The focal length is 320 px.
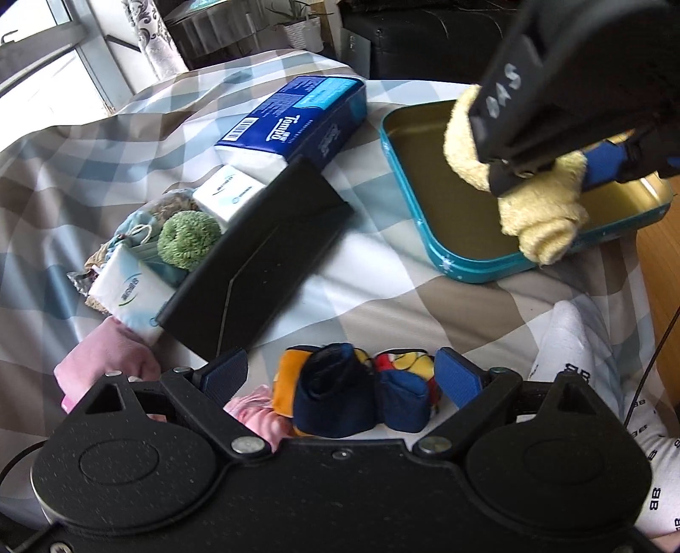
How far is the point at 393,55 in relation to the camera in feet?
2.736

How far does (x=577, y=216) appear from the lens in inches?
4.42

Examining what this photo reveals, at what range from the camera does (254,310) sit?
0.217 m

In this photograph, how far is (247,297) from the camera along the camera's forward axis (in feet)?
0.700

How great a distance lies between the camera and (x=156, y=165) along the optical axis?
39.7 cm

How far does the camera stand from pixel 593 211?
0.753 feet

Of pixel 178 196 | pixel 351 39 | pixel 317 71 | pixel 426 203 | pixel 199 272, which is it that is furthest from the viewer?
pixel 351 39

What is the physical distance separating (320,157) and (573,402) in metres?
0.293

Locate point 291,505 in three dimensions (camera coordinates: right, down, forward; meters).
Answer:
(-0.009, 0.039, 0.044)

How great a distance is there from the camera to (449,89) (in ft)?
1.190

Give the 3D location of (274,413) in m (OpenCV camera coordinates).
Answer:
(-0.038, 0.075, 0.162)

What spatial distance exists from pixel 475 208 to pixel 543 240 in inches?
5.23

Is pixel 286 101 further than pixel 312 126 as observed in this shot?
Yes

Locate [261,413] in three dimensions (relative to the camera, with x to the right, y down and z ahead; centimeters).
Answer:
(-4.6, 7.6, 16.3)

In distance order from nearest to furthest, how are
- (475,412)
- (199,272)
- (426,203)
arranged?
1. (475,412)
2. (199,272)
3. (426,203)

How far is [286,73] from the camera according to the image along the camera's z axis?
1.635 feet

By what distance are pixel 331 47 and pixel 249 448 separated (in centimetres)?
127.6

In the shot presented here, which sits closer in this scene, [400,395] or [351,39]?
[400,395]

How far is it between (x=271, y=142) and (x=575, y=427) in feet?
0.941

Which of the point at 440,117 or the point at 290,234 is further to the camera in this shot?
the point at 440,117

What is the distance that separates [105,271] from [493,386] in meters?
0.265

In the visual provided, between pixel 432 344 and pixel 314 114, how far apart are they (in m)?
0.232

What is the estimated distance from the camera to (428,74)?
3.008 ft
